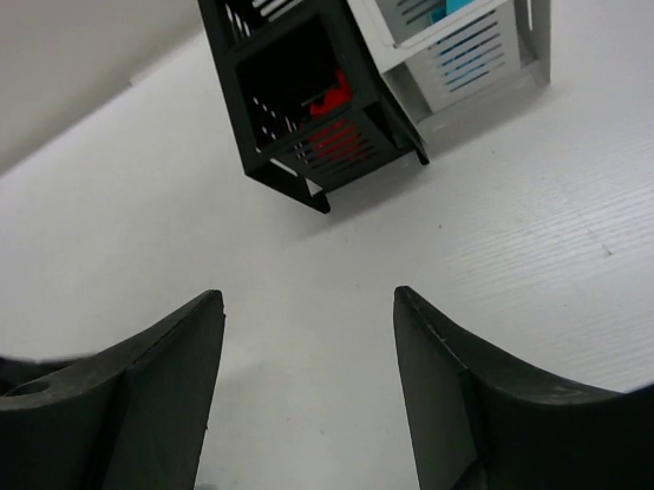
With the surface at (224, 2) set to zero depth, the surface at (17, 293) sits at 25cm.
Looking through the camera, the surface at (558, 411) is about 4cm away.
Between the surface at (603, 328) and the surface at (26, 61), the nearer to the camera turns out to be the surface at (603, 328).
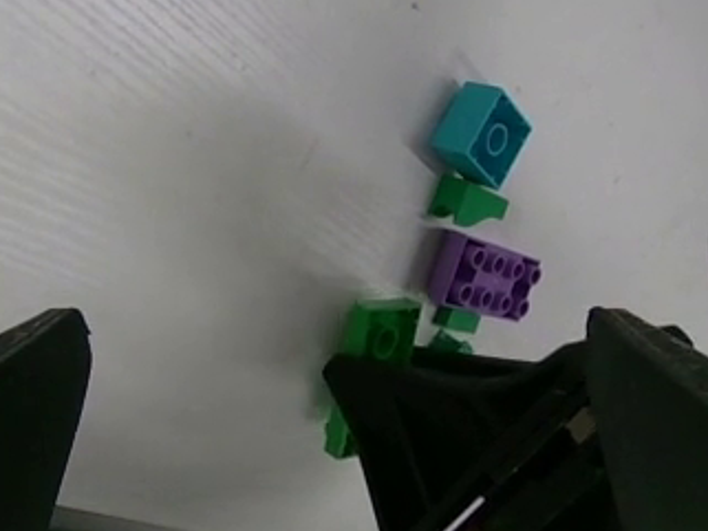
Looking through the camera, the surface at (212, 3) is about 27cm away.
Between the surface at (413, 106) and the surface at (693, 499), the nearer to the camera turns out to be the surface at (693, 499).
